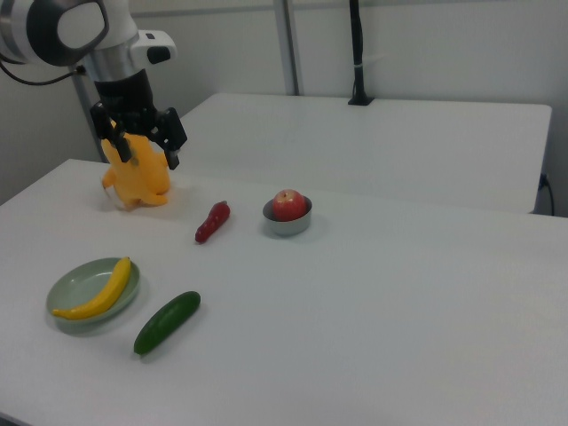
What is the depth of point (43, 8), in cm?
60.8
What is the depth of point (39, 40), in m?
0.617
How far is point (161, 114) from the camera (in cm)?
80.5
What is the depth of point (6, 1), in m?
0.621
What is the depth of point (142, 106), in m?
0.792
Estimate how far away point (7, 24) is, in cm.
62.0
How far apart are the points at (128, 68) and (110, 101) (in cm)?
6.1
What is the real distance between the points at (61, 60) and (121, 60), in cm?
10.1
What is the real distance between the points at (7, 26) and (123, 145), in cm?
29.0
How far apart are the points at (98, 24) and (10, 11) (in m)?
0.098
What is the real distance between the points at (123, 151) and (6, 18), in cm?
30.1
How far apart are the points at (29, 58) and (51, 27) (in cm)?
5.2
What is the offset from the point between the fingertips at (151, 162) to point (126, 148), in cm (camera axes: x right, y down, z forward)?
-4.2, -2.4, 0.3
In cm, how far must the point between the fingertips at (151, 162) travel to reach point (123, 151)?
4.9
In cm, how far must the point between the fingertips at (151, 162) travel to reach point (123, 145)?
5.3
